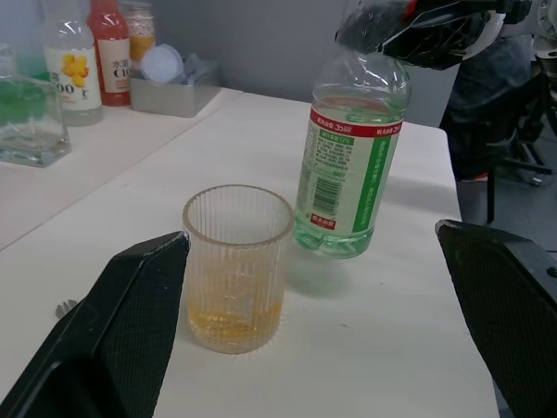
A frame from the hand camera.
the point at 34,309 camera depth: 261 millimetres.
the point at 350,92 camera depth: 227 millimetres.
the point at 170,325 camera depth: 84 millimetres.
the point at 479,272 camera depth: 82 millimetres.
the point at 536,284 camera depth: 64 millimetres.
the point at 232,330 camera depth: 234 millimetres.
